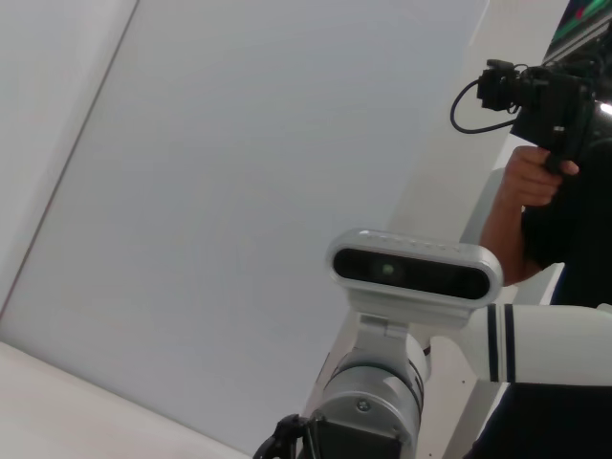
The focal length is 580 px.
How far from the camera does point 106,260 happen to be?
2.263 ft

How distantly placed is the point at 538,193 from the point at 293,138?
321mm

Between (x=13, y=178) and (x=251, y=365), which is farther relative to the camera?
(x=251, y=365)

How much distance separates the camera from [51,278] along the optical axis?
27.24 inches

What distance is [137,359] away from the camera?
708 mm

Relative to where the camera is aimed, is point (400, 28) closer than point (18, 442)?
No

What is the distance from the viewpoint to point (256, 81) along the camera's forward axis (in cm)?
67.0

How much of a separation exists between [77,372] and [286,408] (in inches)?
10.11

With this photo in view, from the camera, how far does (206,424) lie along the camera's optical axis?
28.43 inches

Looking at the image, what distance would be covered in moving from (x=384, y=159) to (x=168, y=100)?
0.846 feet

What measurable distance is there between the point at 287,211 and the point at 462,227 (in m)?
0.93

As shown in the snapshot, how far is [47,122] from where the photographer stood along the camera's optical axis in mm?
610

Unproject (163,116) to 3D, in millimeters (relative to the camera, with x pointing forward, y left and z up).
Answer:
(672, 157, 133)

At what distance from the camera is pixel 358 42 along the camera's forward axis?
2.194ft

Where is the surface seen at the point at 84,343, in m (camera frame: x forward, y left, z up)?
(0.705, 0.258, -0.134)

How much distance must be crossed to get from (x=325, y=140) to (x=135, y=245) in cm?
25.5

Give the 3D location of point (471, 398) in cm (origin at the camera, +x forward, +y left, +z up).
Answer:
(159.8, -46.9, -45.3)

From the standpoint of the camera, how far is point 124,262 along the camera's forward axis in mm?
690

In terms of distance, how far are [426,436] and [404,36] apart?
124.6cm

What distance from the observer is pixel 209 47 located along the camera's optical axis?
66.6 centimetres

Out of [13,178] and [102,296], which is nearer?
[13,178]
